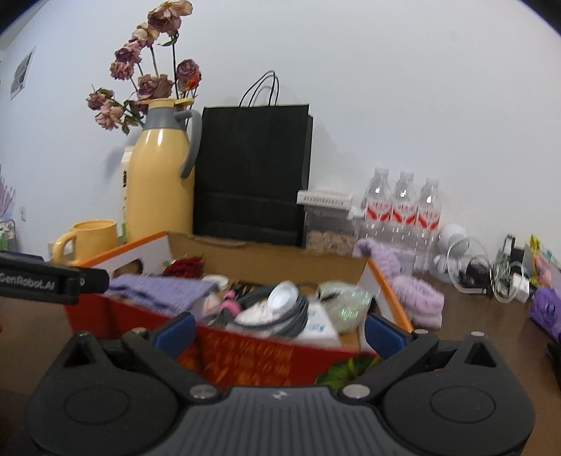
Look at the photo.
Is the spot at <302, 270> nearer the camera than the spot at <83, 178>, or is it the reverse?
the spot at <302, 270>
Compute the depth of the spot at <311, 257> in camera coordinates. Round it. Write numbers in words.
thirty-eight centimetres
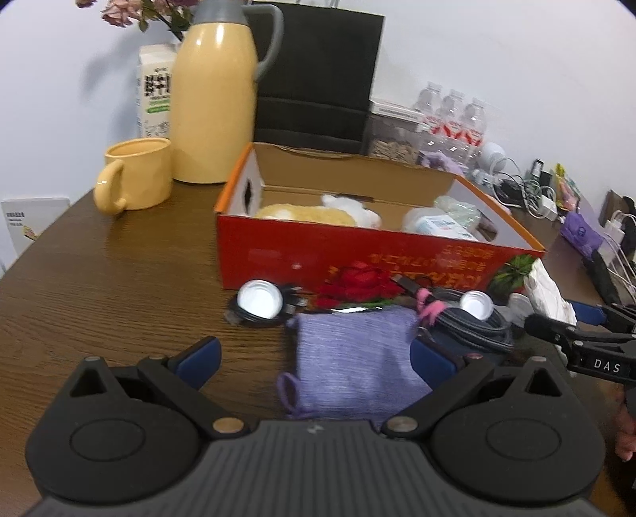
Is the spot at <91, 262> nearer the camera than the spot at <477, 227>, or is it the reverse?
the spot at <91, 262>
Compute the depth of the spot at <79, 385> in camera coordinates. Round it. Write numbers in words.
six centimetres
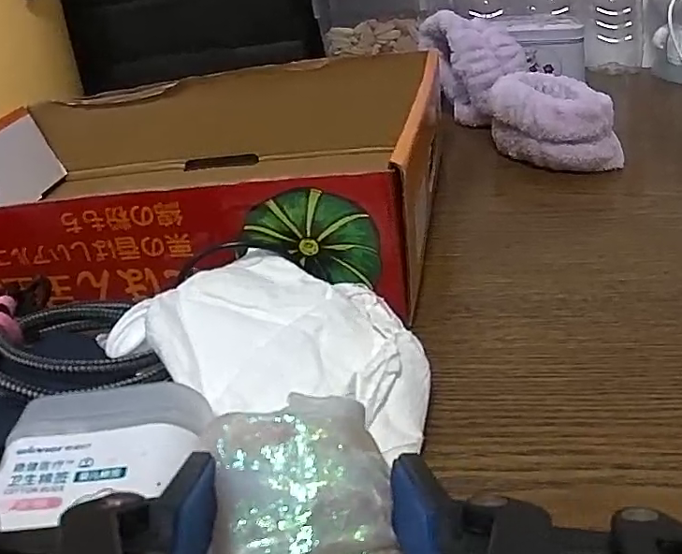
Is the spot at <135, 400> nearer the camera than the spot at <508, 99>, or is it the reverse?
the spot at <135, 400>
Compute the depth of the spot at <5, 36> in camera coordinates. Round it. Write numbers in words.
fifty-three centimetres
